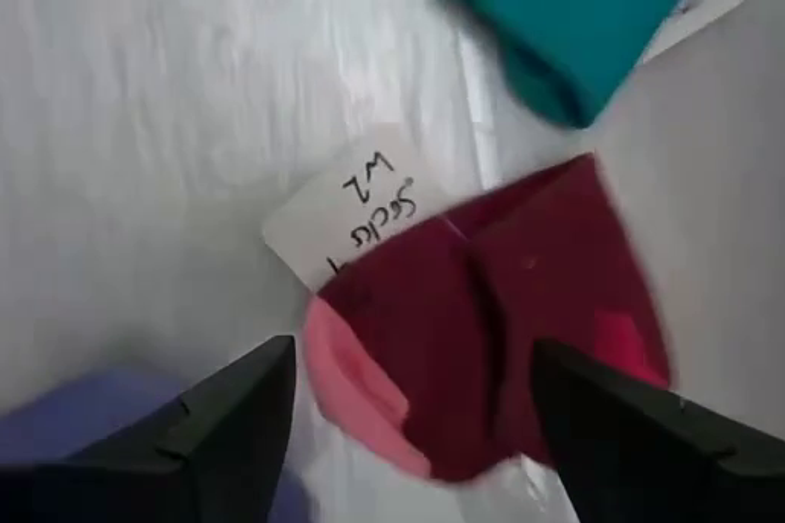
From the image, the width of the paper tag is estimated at 1.0in.
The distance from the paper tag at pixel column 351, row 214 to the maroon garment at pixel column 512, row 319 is 2.2in.
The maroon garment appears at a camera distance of 5.6in.
